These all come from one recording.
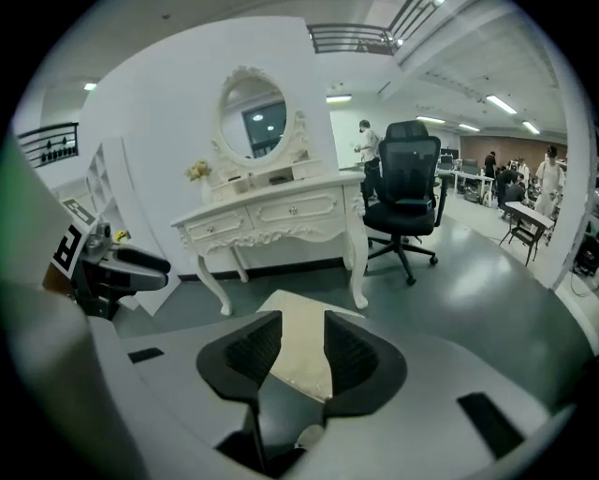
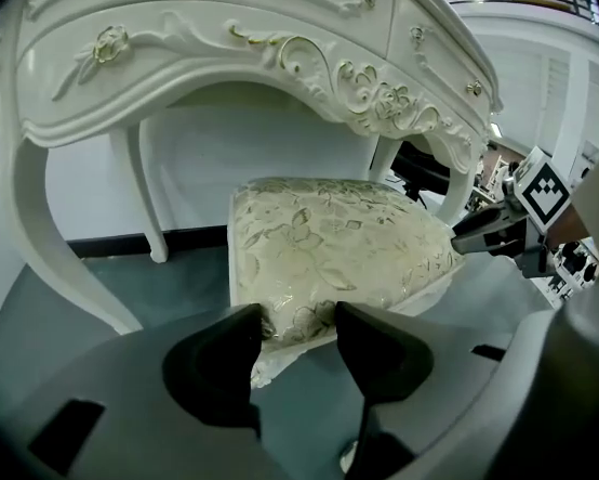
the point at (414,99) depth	141 mm
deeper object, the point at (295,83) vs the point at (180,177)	The point at (180,177)
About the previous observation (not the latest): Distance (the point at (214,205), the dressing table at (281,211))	379 mm
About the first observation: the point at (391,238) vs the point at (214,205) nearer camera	The point at (214,205)
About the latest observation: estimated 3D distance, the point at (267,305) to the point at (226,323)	36 mm
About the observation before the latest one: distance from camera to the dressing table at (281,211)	572 mm
